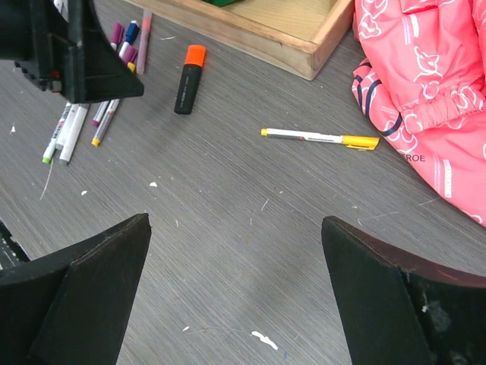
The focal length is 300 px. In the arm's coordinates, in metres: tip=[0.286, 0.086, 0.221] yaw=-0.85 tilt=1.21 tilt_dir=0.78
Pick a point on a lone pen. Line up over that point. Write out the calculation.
Lone pen: at (319, 138)
Where the gripper would land: (267, 258)
Offset right in the picture ~ 0.070 m
Offset up in the picture ~ 0.142 m
Picture right, in the arm's axes = (cos(yaw), sin(yaw)) = (cos(-0.85), sin(-0.85)) = (0.660, -0.751)
Picture up, in the arm's axes = (-sin(yaw), cos(yaw)) = (0.751, 0.660)
Move = offset right * picture right + offset up * picture up = 0.070 * (0.660, -0.751) + 0.142 * (0.751, 0.660) = (0.153, 0.041) m
Target = tip + move = (0.286, 0.086) + (0.153, 0.041) = (0.439, 0.127) m
Length of the move = sqrt(0.153**2 + 0.041**2) = 0.158 m
Lined up before the move (within 0.02 m)? 0.158 >= 0.02, so no
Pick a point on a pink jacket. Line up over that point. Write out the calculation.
Pink jacket: at (433, 92)
Where the gripper would land: (267, 258)
Offset right in the picture ~ 0.183 m
Offset up in the picture ~ 0.160 m
Picture right, in the arm's axes = (cos(yaw), sin(yaw)) = (cos(-0.85), sin(-0.85)) = (0.660, -0.751)
Picture up, in the arm's axes = (-sin(yaw), cos(yaw)) = (0.751, 0.660)
Move = offset right * picture right + offset up * picture up = 0.183 * (0.660, -0.751) + 0.160 * (0.751, 0.660) = (0.241, -0.032) m
Target = tip + move = (0.286, 0.086) + (0.241, -0.032) = (0.527, 0.054) m
Length of the move = sqrt(0.241**2 + (-0.032)**2) = 0.243 m
Lined up before the move (within 0.02 m)? 0.243 >= 0.02, so no
